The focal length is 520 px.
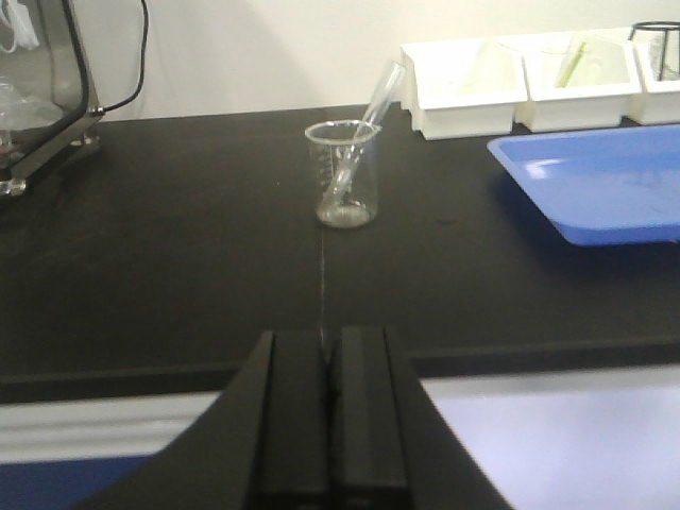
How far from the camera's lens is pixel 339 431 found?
0.269 ft

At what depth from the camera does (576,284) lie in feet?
1.396

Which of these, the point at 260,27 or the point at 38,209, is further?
the point at 260,27

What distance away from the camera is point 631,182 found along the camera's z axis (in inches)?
23.30

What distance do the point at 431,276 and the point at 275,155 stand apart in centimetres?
39.7

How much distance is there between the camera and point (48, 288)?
0.477m

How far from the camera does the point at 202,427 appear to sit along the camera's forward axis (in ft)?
0.262

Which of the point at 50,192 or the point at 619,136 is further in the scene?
the point at 50,192

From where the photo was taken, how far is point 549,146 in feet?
2.149

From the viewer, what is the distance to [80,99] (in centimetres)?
85.1

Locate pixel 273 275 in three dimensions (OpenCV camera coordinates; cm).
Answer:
(-5.3, 3.8, 47.1)

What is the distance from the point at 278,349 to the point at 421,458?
0.042 metres

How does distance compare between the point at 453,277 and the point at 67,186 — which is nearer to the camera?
the point at 453,277

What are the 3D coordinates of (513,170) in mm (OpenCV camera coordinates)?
(199, -69, 574)

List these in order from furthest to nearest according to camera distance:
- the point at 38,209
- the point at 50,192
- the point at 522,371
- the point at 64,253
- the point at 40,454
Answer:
the point at 50,192, the point at 38,209, the point at 64,253, the point at 40,454, the point at 522,371

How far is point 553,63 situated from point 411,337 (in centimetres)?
70.8

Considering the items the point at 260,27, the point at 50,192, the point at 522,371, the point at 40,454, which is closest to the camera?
the point at 522,371

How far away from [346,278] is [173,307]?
0.148 metres

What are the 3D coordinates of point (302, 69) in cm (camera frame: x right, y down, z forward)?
(-5.6, -31.4, 99.6)

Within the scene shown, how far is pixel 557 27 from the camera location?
0.963m

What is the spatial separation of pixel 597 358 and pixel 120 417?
34.7 cm

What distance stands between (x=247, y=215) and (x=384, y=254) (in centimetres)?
18.2

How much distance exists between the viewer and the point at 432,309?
1.341ft
